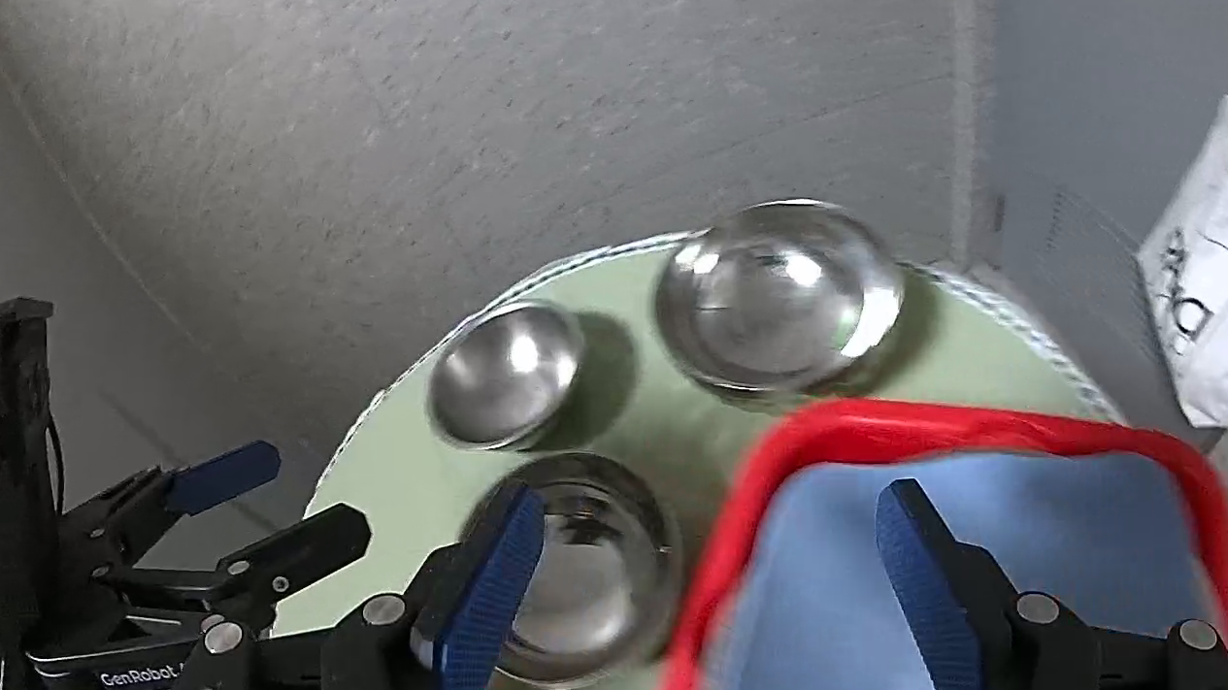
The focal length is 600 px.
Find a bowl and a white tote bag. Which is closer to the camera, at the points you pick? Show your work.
Bowl: at (775, 301), depth ≈ 38.3 cm
White tote bag: at (1211, 322), depth ≈ 63.3 cm
Comparison: 38.3 < 63.3
Closer: bowl
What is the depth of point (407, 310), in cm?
115.2
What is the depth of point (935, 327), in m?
0.371
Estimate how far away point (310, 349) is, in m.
1.117
